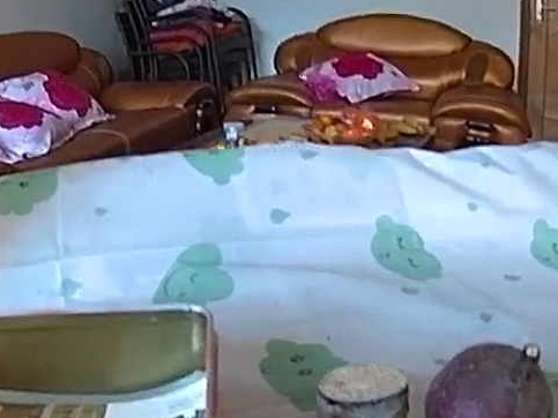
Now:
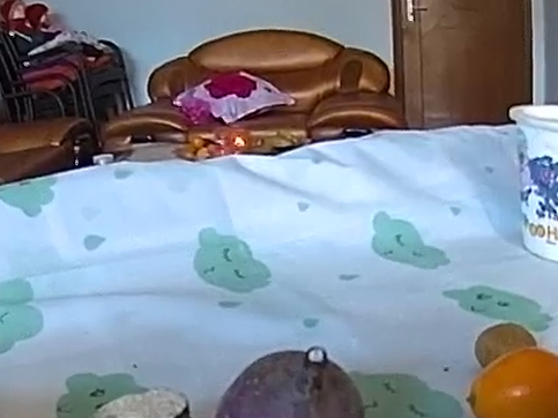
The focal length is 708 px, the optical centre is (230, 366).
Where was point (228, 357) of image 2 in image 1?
[413, 340]
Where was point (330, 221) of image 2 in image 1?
[495, 222]
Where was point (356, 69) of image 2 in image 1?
[482, 63]
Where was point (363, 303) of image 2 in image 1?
[529, 304]
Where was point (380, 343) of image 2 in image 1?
[549, 344]
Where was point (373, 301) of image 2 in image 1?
[538, 305]
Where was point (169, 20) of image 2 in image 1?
out of view
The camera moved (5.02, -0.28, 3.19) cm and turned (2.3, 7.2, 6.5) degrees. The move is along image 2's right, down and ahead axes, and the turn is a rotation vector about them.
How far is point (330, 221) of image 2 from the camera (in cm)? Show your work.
In image 1: (495, 222)
Lens distortion: too large to triangulate
Depth ≈ 46.7 cm
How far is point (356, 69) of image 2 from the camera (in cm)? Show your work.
In image 1: (482, 63)
Lens distortion: too large to triangulate
Depth ≈ 361.0 cm
